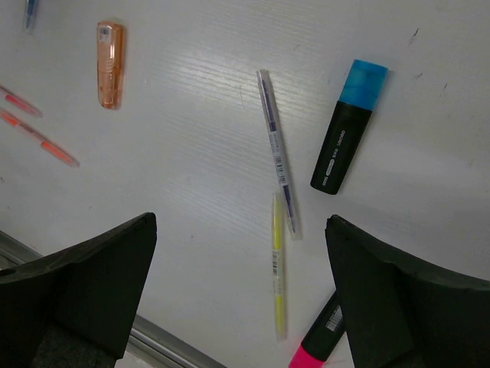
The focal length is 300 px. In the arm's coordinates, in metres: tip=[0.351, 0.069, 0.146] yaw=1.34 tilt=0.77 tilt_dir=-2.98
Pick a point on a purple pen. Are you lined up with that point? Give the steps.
Purple pen: pixel (271, 113)
Going straight down, the gripper lands at: (297, 179)
Error right in the picture ≈ -0.023 m
Error up in the picture ≈ 0.058 m
Picture right, in the arm's axes = (cos(yaw), sin(yaw)) = (cos(1.34), sin(1.34)) = (0.229, 0.973)
Picture up, in the arm's axes = (-sin(yaw), cos(yaw)) = (-0.973, 0.229)
Move = error right · picture right + error up · picture up = -0.023 · (0.229, 0.973) + 0.058 · (-0.973, 0.229) = (-0.062, -0.009) m
Goal = tip + move = (0.351, 0.069) + (-0.062, -0.009) = (0.289, 0.060) m
Distance to move = √((-0.062)² + (-0.009)²) = 0.063 m
Lined up (within 0.02 m)? 0.063 ≥ 0.02, so no
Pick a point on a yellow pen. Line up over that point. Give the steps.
Yellow pen: pixel (278, 206)
Going straight down, the gripper lands at: (297, 179)
Error right in the picture ≈ -0.018 m
Error up in the picture ≈ -0.026 m
Picture right, in the arm's axes = (cos(yaw), sin(yaw)) = (cos(1.34), sin(1.34)) = (0.229, 0.973)
Picture up, in the arm's axes = (-sin(yaw), cos(yaw)) = (-0.973, 0.229)
Move = error right · picture right + error up · picture up = -0.018 · (0.229, 0.973) + (-0.026) · (-0.973, 0.229) = (0.021, -0.023) m
Goal = tip + move = (0.351, 0.069) + (0.021, -0.023) = (0.372, 0.046) m
Distance to move = √(0.021² + (-0.023)²) = 0.031 m
Lined up before the move (within 0.02 m)? 0.031 ≥ 0.02, so no
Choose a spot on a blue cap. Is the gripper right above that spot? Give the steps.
Blue cap: pixel (366, 77)
Going straight down, the gripper lands at: (297, 179)
Error right in the picture ≈ 0.053 m
Error up in the picture ≈ 0.082 m
Picture right, in the arm's axes = (cos(yaw), sin(yaw)) = (cos(1.34), sin(1.34)) = (0.229, 0.973)
Picture up, in the arm's axes = (-sin(yaw), cos(yaw)) = (-0.973, 0.229)
Move = error right · picture right + error up · picture up = 0.053 · (0.229, 0.973) + 0.082 · (-0.973, 0.229) = (-0.068, 0.070) m
Goal = tip + move = (0.351, 0.069) + (-0.068, 0.070) = (0.283, 0.139) m
Distance to move = √((-0.068)² + 0.070²) = 0.098 m
Lined up (within 0.02 m)? 0.098 ≥ 0.02, so no
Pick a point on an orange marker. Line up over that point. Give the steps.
Orange marker: pixel (48, 146)
Going straight down, the gripper lands at: (297, 179)
Error right in the picture ≈ -0.315 m
Error up in the picture ≈ 0.025 m
Picture right, in the arm's axes = (cos(yaw), sin(yaw)) = (cos(1.34), sin(1.34)) = (0.229, 0.973)
Picture up, in the arm's axes = (-sin(yaw), cos(yaw)) = (-0.973, 0.229)
Move = error right · picture right + error up · picture up = -0.315 · (0.229, 0.973) + 0.025 · (-0.973, 0.229) = (-0.096, -0.301) m
Goal = tip + move = (0.351, 0.069) + (-0.096, -0.301) = (0.255, -0.232) m
Distance to move = √((-0.096)² + (-0.301)²) = 0.316 m
Lined up before the move (within 0.02 m)? 0.316 ≥ 0.02, so no
